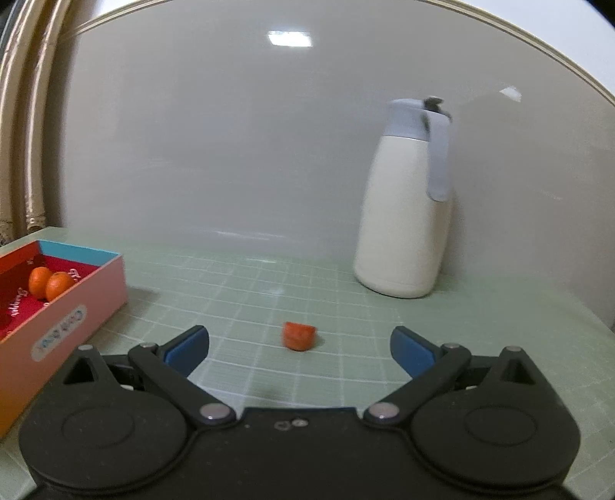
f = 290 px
the small red-orange fruit real width: 3cm
straight-line distance the box @ (83, 304) to the small red-orange fruit @ (299, 335): 20cm
the box depth value: 20cm
